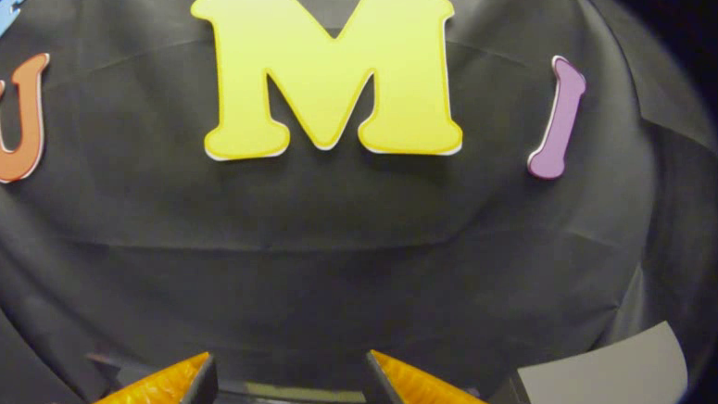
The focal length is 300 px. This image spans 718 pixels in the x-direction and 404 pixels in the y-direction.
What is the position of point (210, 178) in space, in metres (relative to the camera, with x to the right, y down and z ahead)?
(-0.208, -0.044, 0.389)

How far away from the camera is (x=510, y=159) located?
0.458 meters

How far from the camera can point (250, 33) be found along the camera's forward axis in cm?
31.5

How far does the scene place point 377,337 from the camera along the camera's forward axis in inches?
20.65

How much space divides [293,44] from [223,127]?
160mm

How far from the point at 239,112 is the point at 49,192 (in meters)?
0.416

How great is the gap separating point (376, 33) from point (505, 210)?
38.6cm

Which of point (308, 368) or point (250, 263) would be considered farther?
point (308, 368)

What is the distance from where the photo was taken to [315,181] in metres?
0.418

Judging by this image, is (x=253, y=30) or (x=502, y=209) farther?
(x=502, y=209)

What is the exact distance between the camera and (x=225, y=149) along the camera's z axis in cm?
37.1

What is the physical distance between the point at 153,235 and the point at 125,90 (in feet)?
0.919

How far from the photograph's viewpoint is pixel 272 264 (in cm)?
45.2

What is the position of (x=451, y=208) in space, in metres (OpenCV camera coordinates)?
(0.152, 0.007, 0.471)

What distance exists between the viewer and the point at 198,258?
42.7cm

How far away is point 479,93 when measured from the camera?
1.332 ft

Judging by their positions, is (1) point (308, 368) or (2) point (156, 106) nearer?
(2) point (156, 106)

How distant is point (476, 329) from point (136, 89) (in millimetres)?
803

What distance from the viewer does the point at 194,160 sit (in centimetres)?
37.5

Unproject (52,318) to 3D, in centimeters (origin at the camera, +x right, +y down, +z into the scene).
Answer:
(-77.5, 31.6, 39.0)

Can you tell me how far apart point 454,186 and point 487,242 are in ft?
0.477
